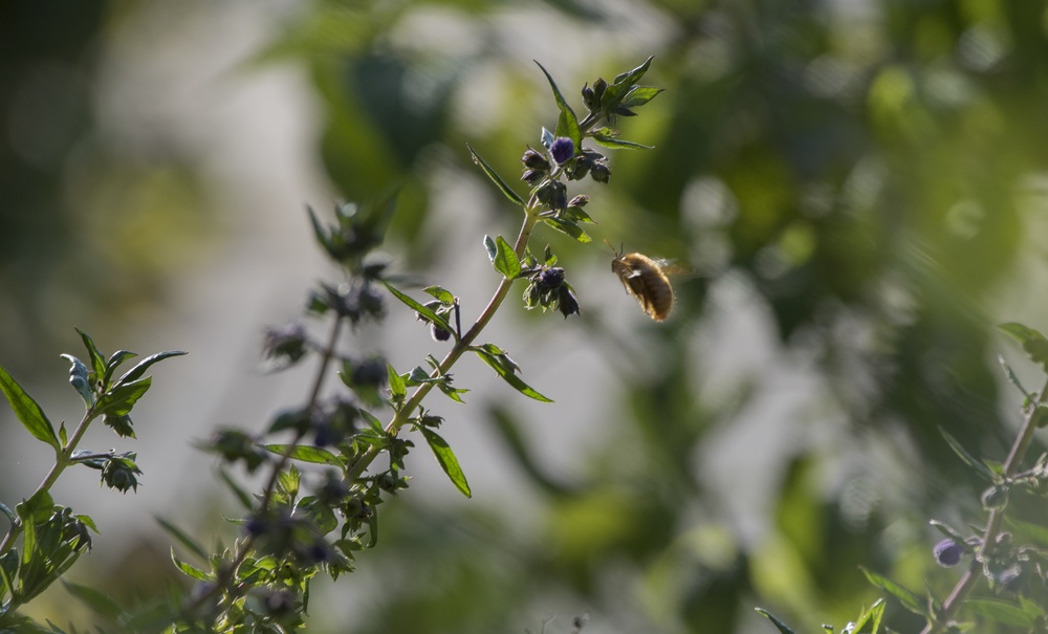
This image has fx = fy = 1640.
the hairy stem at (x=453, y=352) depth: 26.4 cm
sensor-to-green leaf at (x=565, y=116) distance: 26.5 cm
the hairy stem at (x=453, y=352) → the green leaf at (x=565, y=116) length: 4.2 cm
